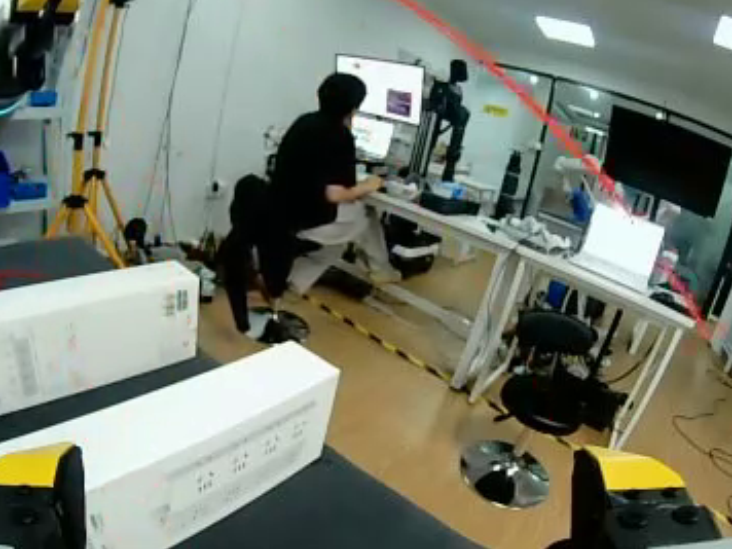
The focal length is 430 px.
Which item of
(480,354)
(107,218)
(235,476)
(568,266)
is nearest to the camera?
(235,476)

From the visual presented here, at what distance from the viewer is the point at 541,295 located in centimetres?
311.1

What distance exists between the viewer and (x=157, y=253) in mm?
1995

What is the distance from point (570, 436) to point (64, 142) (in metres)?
2.684

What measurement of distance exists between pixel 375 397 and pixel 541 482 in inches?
31.17

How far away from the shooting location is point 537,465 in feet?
4.974

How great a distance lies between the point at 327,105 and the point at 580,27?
3.272 meters

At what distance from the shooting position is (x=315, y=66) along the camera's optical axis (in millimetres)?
3309

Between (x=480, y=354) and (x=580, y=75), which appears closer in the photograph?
(x=480, y=354)

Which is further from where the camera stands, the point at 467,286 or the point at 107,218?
the point at 467,286

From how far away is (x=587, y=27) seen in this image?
3356 mm

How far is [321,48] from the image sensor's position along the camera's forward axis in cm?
328.7

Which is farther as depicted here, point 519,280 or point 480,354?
point 480,354

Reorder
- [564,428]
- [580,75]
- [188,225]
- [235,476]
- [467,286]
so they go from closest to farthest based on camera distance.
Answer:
[235,476]
[564,428]
[188,225]
[467,286]
[580,75]

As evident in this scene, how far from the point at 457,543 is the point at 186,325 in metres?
0.379

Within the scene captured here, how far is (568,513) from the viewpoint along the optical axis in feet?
4.330

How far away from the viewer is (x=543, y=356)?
2347 mm

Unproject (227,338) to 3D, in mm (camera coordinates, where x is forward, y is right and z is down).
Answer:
(1965, -653, 304)

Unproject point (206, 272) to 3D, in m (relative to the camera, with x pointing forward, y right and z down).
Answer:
(2.328, -0.894, -0.010)

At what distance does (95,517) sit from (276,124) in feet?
10.964

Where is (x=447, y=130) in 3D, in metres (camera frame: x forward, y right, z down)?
(3.283, 0.659, -1.137)

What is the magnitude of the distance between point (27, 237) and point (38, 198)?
499mm

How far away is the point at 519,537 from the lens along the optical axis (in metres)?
1.194
